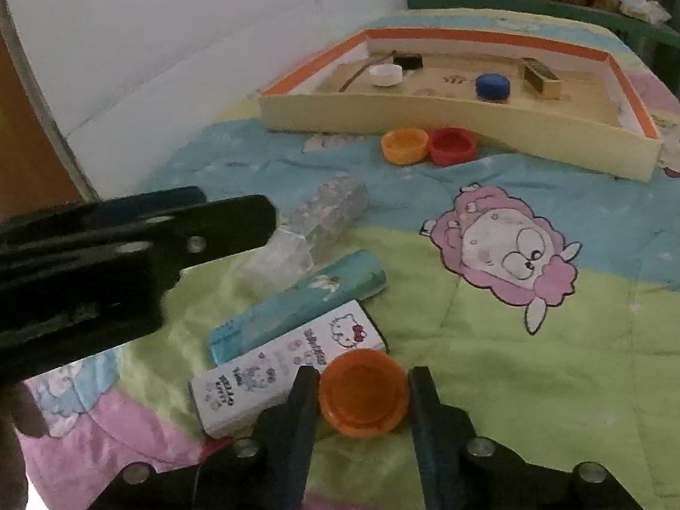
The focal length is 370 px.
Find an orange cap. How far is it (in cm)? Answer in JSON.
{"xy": [365, 392], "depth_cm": 11.9}
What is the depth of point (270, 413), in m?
0.09
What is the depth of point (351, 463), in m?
0.12
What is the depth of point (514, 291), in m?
0.15
